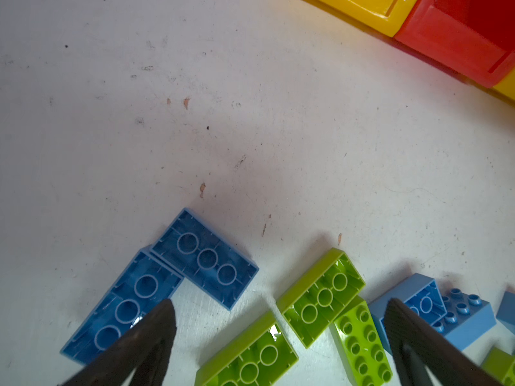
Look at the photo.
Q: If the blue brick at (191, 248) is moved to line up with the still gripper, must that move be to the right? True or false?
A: true
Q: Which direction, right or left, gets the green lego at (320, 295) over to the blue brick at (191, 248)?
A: left
